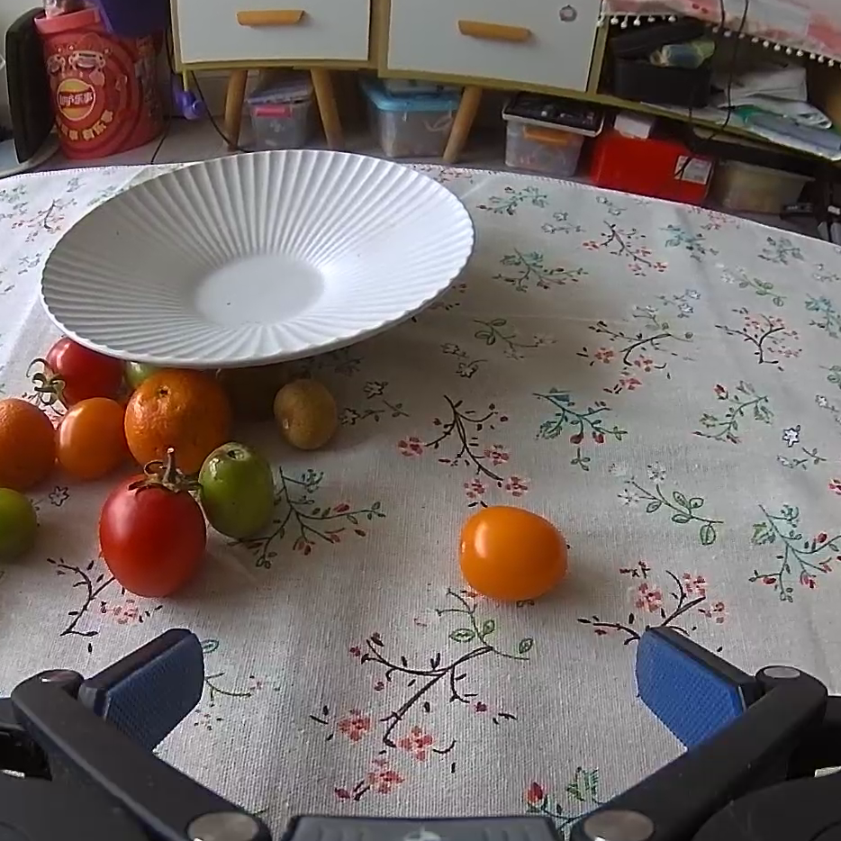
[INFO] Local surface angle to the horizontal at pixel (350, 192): 26°
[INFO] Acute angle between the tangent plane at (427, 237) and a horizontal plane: 30°
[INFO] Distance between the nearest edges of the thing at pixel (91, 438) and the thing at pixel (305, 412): 6.1cm
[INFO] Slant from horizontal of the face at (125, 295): 26°
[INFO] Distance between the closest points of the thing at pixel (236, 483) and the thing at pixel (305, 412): 2.8cm
